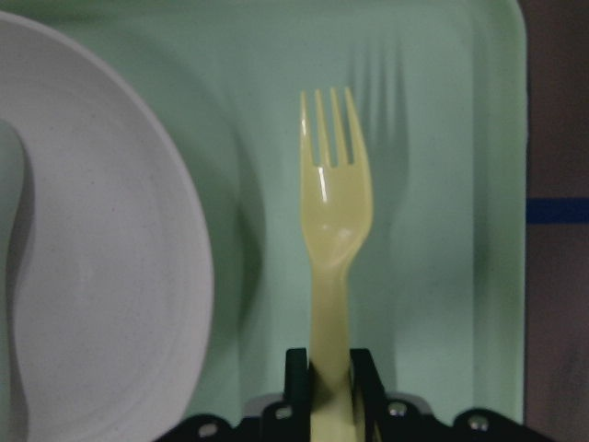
Seen from the camera, pixel [548, 225] lies at a depth of 16.8 cm.
In camera coordinates, pixel [347, 188] has a depth of 16.1 cm.
Pixel [214, 41] sits 17.1 cm from the camera.
The distance from the camera to pixel [167, 58] comes out to 17.3 cm.
